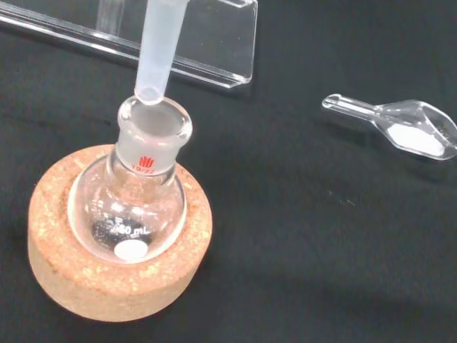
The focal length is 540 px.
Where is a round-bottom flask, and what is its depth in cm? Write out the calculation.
Position in the image: (126, 211)
Opposite edges: (78, 176), (179, 183)
Span in pixels = sqrt((179 - 78)^2 + (183 - 176)^2) = 101 px
Real span: about 4.1 cm
Depth = focal length * real span / span in pixels = 540 * 4.1 / 101 = 21.9 cm
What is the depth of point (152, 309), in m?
0.24
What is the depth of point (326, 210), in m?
0.32
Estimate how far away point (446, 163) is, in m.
0.39
